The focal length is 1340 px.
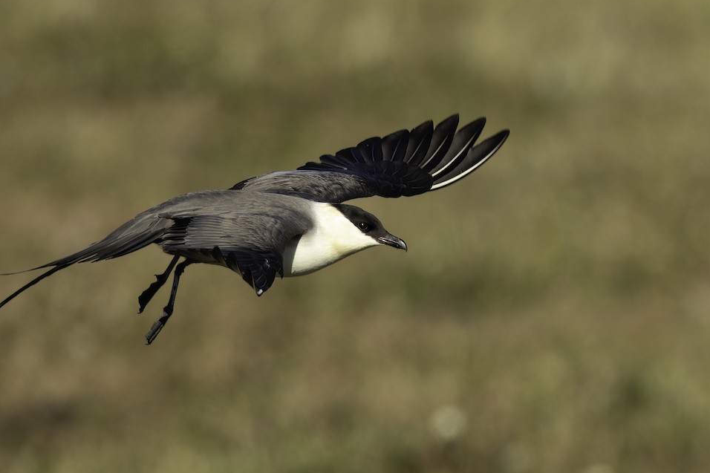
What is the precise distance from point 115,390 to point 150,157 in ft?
12.2

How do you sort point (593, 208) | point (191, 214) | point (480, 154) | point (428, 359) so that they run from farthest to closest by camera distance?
1. point (593, 208)
2. point (428, 359)
3. point (480, 154)
4. point (191, 214)

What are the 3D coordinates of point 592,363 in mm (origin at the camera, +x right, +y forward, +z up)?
(2108, 11953, -1128)

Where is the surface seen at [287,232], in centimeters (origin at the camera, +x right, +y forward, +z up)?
(-22, 438, 1)

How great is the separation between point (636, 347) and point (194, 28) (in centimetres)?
696

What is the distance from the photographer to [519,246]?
14.0 m

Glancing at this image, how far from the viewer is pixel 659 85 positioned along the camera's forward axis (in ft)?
55.1

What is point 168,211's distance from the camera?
4.57 m

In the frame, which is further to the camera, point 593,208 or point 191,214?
point 593,208

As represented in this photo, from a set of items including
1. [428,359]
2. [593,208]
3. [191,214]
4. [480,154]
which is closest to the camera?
[191,214]

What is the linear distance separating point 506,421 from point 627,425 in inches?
39.3

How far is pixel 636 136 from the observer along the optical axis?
15.8 m

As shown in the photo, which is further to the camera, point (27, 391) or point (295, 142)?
point (295, 142)

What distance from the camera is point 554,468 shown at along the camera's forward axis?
34.5 feet

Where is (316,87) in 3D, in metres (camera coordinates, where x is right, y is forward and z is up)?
(-0.46, 16.25, 1.81)

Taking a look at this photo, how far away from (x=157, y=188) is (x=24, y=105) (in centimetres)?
226

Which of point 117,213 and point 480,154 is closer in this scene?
point 480,154

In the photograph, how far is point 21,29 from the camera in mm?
16257

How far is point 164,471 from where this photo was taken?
10.4 meters

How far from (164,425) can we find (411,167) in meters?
6.05

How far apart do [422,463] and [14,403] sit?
3.94m

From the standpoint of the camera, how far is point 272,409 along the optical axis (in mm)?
11352

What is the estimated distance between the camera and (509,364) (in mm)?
11967
